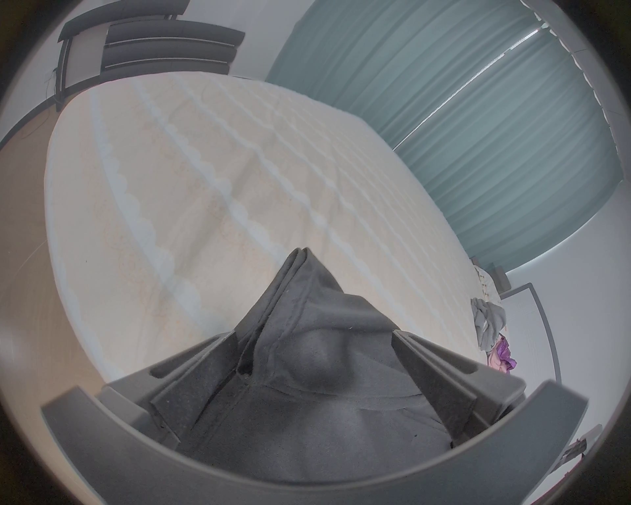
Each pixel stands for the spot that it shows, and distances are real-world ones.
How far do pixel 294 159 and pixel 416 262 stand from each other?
0.299m

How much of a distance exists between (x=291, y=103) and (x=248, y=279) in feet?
1.571

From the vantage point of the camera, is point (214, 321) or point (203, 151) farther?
point (203, 151)

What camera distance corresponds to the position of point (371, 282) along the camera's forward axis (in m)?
0.205

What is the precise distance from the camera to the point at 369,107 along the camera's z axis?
3.707ft

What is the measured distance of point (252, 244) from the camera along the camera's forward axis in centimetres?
13.4

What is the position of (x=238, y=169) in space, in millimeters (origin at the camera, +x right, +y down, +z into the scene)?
(-80, -86, 158)

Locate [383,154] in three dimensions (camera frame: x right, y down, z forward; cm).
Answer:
(31.3, -44.9, 68.0)

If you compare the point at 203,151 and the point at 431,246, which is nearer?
the point at 203,151

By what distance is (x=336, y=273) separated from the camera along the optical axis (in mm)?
176

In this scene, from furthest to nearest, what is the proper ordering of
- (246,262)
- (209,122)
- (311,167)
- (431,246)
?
(431,246), (311,167), (209,122), (246,262)

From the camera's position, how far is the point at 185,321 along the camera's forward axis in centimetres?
8.4

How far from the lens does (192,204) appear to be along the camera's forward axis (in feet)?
0.379

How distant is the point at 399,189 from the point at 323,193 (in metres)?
0.391

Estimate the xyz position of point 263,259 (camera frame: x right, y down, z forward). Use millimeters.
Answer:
(-42, 6, 134)

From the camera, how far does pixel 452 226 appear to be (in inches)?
52.33

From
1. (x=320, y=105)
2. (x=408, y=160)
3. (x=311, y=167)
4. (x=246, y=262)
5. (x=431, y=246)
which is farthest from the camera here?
(x=408, y=160)

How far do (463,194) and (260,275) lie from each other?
5.711 feet

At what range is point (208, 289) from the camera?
0.330ft

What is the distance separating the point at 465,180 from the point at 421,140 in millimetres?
500

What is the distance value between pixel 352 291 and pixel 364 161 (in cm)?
39.3

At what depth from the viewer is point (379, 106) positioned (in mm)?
1094

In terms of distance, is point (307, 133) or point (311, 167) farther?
point (307, 133)
